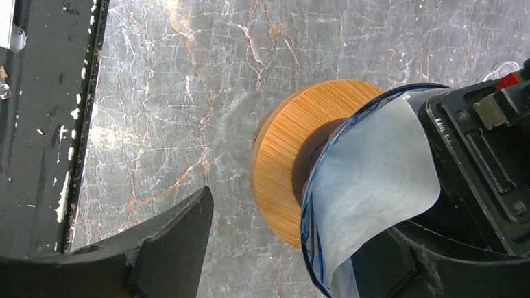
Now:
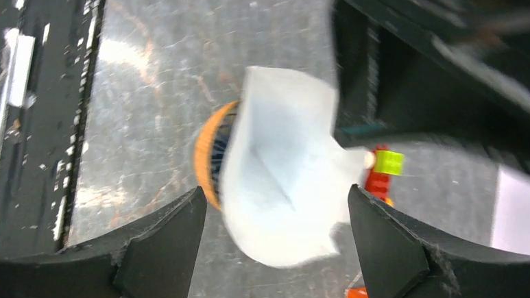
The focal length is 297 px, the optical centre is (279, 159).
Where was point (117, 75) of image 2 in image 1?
[138, 15]
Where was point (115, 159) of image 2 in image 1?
[133, 129]
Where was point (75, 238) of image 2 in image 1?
[82, 221]
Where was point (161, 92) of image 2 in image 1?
[195, 44]
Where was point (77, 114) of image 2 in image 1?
[85, 66]
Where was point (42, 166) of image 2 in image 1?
[41, 131]
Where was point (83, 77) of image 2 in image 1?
[92, 13]
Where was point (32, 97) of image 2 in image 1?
[22, 36]
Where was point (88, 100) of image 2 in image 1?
[98, 46]
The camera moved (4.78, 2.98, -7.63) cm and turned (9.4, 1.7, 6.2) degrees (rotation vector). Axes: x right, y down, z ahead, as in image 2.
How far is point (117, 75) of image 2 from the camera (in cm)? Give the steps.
In image 1: (138, 15)
Lens distortion: small
Without the rotation = (138, 15) rotated by (-9.4, -1.7, -6.2) degrees = (124, 85)
Shift in y = 85 − 75 = 10 px
Pixels from centre = 85 − 159 = -74 px
Depth = (focal length × move down − pixels from centre × move ahead) / shift = (297 × 2.98 − (-74) × (-7.63)) / 10 = (885.06 − 564.62) / 10 = 320.44 / 10 = 32.0 cm
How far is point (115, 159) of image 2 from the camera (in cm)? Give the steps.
In image 1: (133, 129)
Lens distortion: small
Without the rotation = (133, 129) rotated by (-9.4, -1.7, -6.2) degrees = (122, 194)
Shift in y = 194 − 159 = 35 px
Pixels from centre = 194 − 159 = 35 px
Depth = (focal length × move down − pixels from centre × move ahead) / shift = (297 × 2.98 − 35 × (-7.63)) / 35 = (885.06 − (-267.05)) / 35 = 1152.11 / 35 = 32.9 cm
